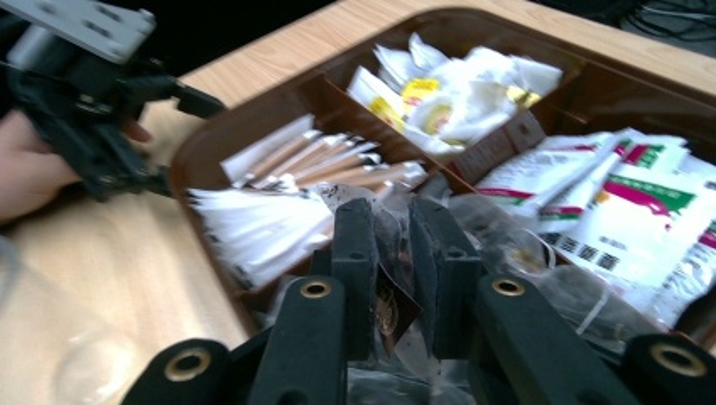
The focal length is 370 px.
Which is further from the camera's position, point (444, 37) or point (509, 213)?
point (444, 37)

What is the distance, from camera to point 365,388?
140 millimetres

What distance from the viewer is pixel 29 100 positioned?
0.736ft

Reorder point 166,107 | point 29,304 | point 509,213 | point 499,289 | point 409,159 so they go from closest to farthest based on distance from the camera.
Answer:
point 499,289, point 509,213, point 409,159, point 29,304, point 166,107

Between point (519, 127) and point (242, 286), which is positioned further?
point (519, 127)

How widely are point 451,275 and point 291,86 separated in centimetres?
21.6

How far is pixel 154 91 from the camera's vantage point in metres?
0.295

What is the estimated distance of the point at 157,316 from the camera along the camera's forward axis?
9.00 inches

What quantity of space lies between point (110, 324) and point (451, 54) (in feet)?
1.033

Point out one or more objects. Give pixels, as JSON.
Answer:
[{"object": "clear tea-bag packet", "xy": [389, 307]}]

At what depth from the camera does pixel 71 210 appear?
301 millimetres

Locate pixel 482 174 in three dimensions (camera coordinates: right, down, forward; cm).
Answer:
(7.8, -1.7, 22.9)

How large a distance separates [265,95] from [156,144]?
148mm

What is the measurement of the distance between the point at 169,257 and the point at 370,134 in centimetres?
16.3

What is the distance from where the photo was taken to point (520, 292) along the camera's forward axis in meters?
0.068

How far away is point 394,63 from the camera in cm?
27.8

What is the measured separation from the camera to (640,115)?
217 mm

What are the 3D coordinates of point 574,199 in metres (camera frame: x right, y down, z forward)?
(0.106, -0.001, 0.178)
